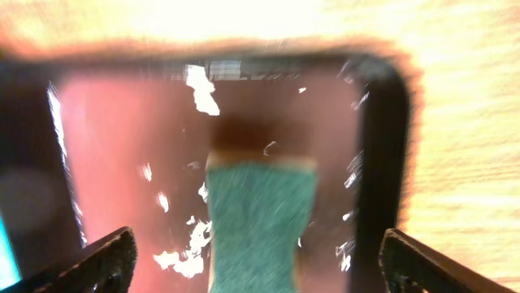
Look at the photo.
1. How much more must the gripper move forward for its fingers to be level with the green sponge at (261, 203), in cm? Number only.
5.4
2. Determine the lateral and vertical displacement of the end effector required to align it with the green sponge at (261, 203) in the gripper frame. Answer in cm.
0.2 right, 2.3 down
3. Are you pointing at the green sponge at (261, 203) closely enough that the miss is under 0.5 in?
no
